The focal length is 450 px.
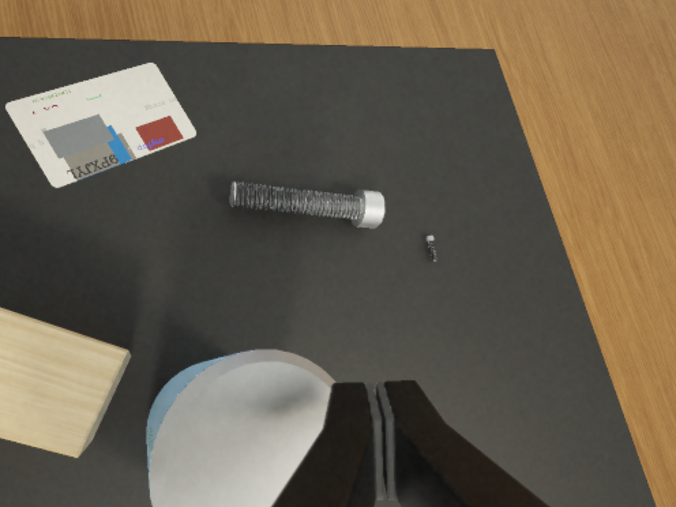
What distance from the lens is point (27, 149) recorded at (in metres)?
0.244

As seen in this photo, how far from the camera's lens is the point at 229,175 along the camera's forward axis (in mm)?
285

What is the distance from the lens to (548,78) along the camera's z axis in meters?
1.547

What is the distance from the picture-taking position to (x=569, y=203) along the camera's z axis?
1.430 metres

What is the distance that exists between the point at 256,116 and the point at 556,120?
147.9 centimetres

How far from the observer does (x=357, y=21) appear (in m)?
1.278

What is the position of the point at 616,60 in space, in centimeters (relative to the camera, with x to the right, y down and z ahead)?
(106.7, -73.9, 173.6)

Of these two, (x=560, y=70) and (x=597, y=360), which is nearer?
(x=597, y=360)

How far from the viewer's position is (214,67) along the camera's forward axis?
0.299m

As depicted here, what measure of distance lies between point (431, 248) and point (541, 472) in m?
0.175

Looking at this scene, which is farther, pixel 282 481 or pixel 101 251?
pixel 101 251

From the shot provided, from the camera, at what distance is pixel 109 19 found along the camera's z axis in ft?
3.274

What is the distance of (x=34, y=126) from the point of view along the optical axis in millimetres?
247

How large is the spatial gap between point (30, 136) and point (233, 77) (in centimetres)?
12.6

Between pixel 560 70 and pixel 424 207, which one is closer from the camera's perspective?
pixel 424 207

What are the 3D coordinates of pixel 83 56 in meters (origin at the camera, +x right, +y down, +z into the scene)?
(-0.151, -0.117, 0.268)

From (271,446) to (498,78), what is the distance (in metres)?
0.380

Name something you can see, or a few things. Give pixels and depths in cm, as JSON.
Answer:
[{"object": "card", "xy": [100, 123], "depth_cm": 26.1}, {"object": "bolt", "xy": [312, 202], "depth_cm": 28.2}, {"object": "can", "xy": [233, 431], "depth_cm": 13.6}, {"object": "block", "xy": [48, 382], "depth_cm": 17.4}]
